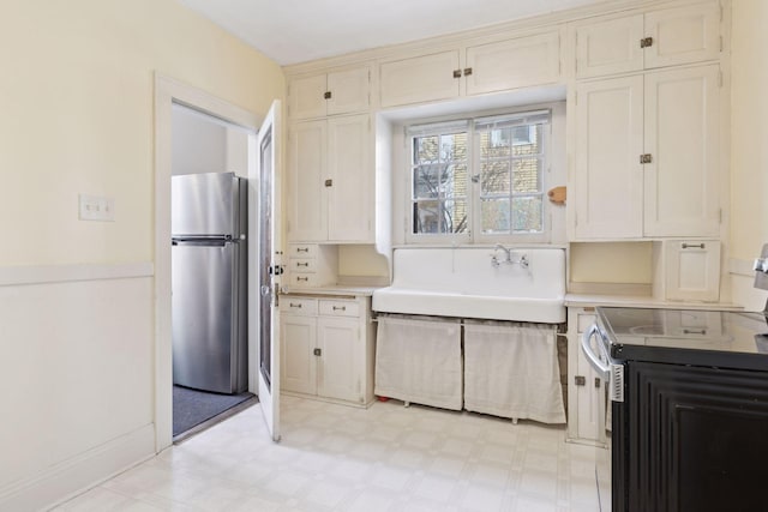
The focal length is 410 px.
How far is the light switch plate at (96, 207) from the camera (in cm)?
197.2
